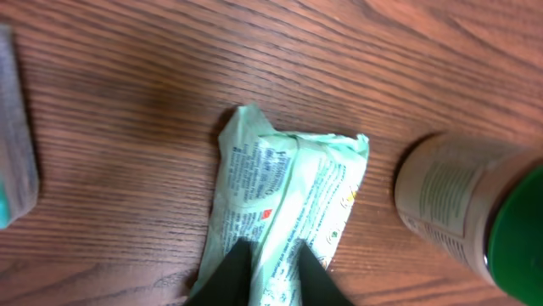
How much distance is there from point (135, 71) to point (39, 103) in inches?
1.61

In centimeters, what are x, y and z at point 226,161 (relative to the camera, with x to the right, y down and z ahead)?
(-1.7, 0.3, 10.6)

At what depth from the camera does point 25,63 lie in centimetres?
11.1

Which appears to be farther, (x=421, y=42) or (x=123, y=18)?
(x=421, y=42)

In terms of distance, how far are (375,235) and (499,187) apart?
0.078 metres

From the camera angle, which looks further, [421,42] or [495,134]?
[495,134]

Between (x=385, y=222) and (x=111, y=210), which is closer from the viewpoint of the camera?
(x=111, y=210)

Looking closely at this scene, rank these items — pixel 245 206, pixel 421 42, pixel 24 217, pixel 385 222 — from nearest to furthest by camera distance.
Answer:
pixel 245 206, pixel 24 217, pixel 421 42, pixel 385 222

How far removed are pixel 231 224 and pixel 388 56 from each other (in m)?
0.122

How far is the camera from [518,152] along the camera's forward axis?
117 millimetres

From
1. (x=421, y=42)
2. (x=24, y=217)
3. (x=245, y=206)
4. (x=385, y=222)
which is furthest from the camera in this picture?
(x=385, y=222)

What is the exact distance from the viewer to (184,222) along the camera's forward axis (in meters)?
0.142

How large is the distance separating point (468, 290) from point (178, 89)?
0.248 m

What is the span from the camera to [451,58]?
159 mm

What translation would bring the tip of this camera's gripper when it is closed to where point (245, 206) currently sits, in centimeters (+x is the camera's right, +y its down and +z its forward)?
(-0.8, -1.5, 0.1)

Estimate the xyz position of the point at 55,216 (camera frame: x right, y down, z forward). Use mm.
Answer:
(-100, 29, 126)

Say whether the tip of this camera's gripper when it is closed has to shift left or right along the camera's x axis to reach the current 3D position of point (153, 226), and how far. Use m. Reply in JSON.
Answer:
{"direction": "left", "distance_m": 0.059}

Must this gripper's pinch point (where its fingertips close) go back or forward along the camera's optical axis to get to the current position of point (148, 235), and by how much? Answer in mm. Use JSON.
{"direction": "forward", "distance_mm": 44}

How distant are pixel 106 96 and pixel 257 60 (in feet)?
0.230

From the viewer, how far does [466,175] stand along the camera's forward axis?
0.125 metres

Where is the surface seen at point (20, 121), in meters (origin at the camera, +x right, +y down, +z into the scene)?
(-0.100, -0.013, 0.109)

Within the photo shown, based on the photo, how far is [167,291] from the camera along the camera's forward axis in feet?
0.485

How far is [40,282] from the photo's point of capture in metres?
0.131

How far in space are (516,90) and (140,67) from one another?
0.223m

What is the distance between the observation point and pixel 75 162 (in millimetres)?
123

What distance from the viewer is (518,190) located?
4.13 inches

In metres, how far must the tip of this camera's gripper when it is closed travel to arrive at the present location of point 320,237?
0.023
